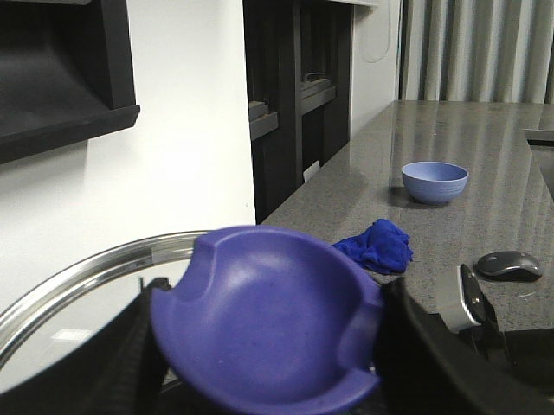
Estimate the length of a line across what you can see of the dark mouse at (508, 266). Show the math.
Physical size ≈ 5.1 cm
Edge pixels: (508, 251), (508, 281)
Size in the image = 281 - 251 = 30 px
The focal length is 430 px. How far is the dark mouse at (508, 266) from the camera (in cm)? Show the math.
Depth = focal length · physical size / size in the image = 430 · 5.1 / 30 = 73.1 cm
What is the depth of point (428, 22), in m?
2.324
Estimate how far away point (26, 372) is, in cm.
6.9
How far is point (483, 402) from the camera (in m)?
0.082
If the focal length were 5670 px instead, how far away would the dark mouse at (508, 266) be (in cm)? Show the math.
Depth = focal length · physical size / size in the image = 5670 · 5.1 / 30 = 963.9 cm
